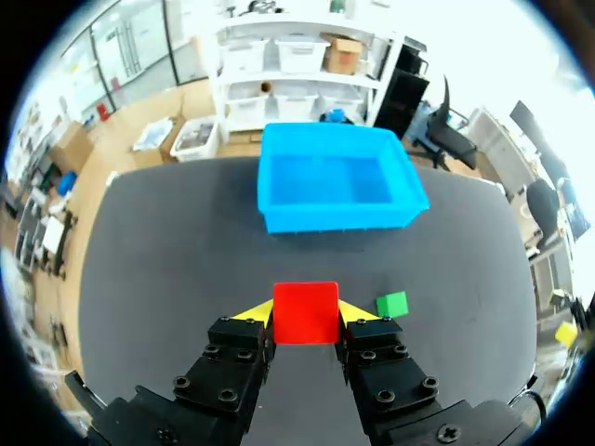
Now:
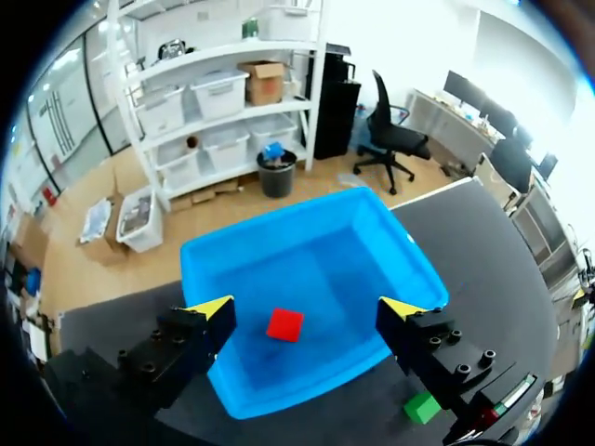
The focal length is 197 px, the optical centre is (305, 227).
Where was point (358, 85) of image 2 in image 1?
[427, 82]
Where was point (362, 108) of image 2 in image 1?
[426, 104]
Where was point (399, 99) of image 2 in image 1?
[465, 110]
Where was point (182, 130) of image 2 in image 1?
[259, 75]
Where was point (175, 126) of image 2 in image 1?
[253, 70]
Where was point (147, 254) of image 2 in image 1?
hidden
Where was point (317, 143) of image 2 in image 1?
[377, 122]
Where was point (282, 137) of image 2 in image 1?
[346, 106]
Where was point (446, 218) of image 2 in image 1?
[456, 192]
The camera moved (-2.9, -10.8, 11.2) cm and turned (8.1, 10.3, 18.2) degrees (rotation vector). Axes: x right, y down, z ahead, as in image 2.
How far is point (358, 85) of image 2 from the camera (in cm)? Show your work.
Match in image 1: (427, 82)
Lens distortion: too large to triangulate
Depth by eye: about 114.5 cm
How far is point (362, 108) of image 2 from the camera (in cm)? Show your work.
Match in image 1: (426, 104)
Lens distortion: too large to triangulate
Depth by eye: about 144.7 cm
